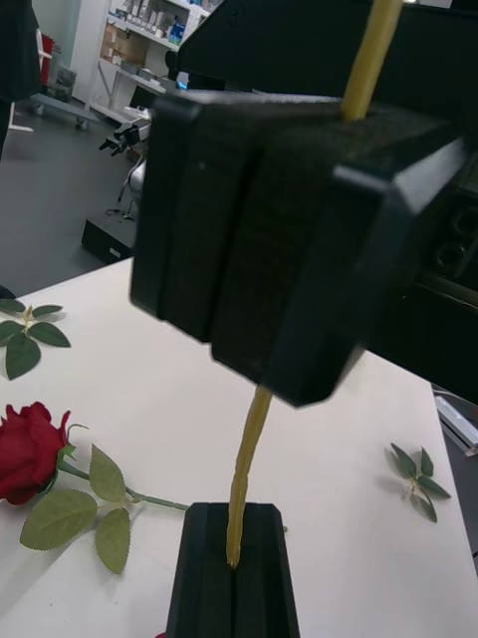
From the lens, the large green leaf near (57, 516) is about 12.5 inches away.
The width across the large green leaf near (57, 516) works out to 2.5 inches.
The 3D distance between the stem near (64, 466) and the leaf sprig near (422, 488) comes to 19.9 inches.
